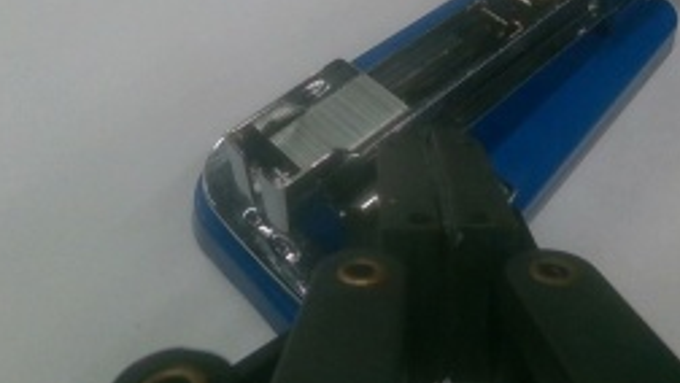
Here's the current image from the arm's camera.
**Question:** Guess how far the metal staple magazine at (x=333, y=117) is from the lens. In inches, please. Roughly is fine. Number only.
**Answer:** 4

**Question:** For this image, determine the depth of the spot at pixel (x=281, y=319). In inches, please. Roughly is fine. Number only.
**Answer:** 4

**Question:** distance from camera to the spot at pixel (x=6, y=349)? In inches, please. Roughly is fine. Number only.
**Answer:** 5

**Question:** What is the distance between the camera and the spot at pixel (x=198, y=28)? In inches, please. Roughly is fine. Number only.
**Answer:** 7

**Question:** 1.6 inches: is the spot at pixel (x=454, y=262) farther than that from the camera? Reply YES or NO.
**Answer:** YES

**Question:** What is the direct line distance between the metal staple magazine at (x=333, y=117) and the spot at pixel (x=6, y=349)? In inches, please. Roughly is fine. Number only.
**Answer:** 3

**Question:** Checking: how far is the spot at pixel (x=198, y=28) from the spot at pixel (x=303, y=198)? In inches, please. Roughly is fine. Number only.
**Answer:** 4

